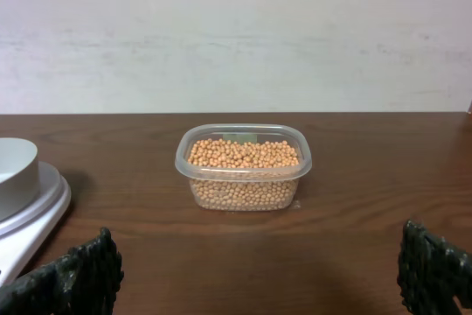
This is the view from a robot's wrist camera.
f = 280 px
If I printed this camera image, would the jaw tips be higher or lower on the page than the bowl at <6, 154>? lower
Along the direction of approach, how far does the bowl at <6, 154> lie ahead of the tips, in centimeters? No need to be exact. 22 cm
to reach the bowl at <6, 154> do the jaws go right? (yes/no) no
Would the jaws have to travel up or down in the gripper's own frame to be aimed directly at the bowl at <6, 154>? down
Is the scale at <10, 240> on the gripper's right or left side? left
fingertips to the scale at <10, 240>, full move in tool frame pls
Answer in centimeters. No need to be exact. left: 24 cm / down: 12 cm / forward: 14 cm
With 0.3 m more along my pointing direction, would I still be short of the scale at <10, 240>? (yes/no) no
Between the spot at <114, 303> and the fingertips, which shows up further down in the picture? the spot at <114, 303>
